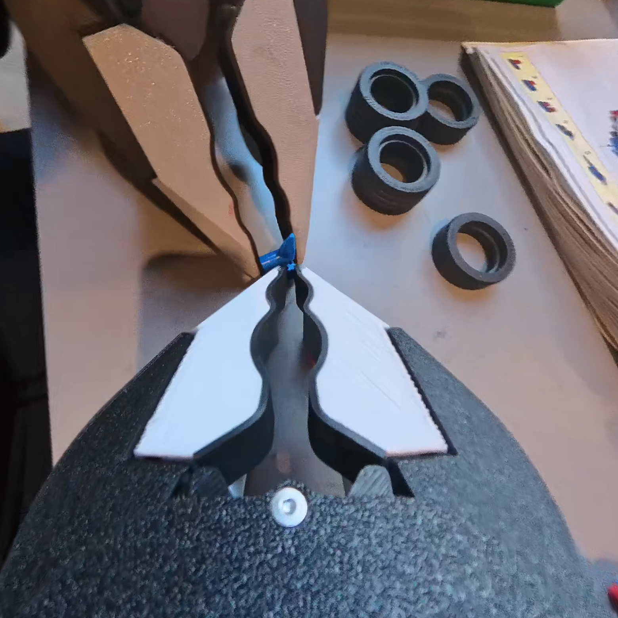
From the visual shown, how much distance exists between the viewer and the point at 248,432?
68 mm

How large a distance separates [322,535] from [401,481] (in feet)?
0.064

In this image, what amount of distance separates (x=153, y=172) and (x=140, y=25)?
0.049 m

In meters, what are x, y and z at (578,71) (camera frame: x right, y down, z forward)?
(0.198, -0.175, 0.245)

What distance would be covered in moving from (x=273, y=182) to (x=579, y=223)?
182 millimetres

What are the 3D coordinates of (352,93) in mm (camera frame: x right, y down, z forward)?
(24, -125, 185)

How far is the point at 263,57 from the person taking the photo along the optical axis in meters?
0.106

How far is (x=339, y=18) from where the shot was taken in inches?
8.55

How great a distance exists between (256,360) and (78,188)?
0.138m

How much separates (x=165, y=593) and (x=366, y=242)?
16.5 cm

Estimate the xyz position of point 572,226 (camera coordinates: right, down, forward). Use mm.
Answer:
(154, -49, 198)

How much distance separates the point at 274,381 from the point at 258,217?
0.280ft

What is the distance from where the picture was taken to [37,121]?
0.152m

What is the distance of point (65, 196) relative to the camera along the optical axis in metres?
0.147

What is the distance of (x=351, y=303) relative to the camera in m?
0.112

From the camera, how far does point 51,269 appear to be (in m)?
0.138

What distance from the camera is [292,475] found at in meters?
0.142

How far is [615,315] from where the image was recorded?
0.192 meters
